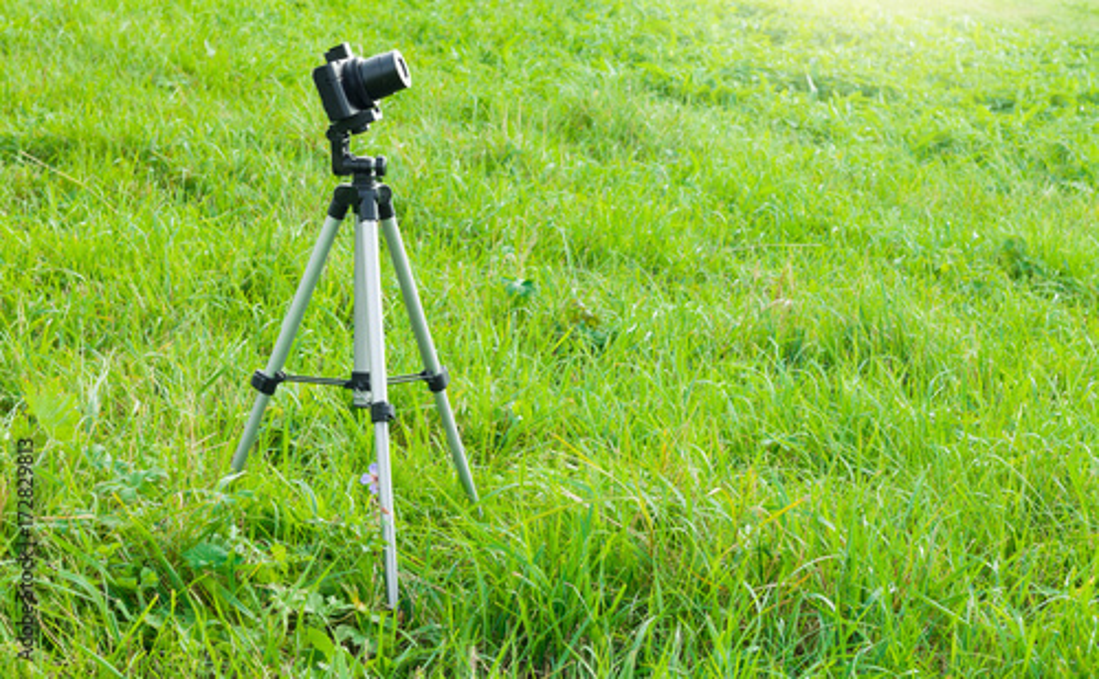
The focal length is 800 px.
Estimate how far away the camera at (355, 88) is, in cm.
223.6
